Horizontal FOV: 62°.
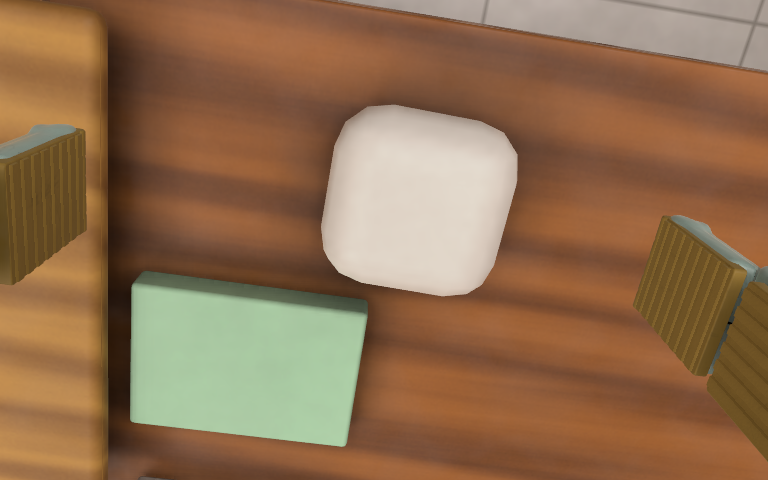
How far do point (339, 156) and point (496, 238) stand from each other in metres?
0.09

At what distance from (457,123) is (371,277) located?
0.09 m

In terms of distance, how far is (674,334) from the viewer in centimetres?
18.3

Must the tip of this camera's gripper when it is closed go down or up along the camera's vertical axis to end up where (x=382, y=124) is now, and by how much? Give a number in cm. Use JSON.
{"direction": "up", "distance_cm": 5.1}

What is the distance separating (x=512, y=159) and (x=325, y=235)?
0.10 m

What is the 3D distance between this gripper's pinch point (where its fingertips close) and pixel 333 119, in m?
0.17

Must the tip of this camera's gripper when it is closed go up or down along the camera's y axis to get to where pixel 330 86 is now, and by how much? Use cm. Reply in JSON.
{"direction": "up", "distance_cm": 7.9}

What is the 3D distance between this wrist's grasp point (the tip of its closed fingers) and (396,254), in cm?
13.2

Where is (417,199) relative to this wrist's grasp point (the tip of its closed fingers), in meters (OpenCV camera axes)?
(0.020, -0.014, 0.120)

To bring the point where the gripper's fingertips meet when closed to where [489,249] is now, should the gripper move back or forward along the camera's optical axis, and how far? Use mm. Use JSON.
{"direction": "forward", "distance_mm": 138}

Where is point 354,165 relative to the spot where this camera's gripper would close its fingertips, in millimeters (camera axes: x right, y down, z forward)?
(-12, -31, 118)

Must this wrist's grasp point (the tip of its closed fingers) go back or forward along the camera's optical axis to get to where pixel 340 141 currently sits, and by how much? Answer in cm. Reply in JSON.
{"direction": "forward", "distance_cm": 13.0}

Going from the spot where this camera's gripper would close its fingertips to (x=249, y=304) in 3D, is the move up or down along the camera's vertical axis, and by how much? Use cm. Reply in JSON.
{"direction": "down", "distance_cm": 4.4}

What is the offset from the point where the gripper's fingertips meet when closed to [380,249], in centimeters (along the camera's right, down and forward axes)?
(0.1, 1.1, 13.0)

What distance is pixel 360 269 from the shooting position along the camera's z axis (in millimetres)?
338

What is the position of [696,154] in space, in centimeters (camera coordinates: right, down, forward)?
(18.1, -5.0, 37.0)

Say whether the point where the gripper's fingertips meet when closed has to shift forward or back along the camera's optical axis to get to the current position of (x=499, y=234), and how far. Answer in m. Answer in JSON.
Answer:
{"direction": "forward", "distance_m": 0.140}

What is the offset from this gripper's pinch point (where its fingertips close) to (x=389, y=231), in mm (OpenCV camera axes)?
(6, 2, 126)

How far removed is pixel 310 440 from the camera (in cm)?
41.4

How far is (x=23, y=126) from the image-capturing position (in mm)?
319
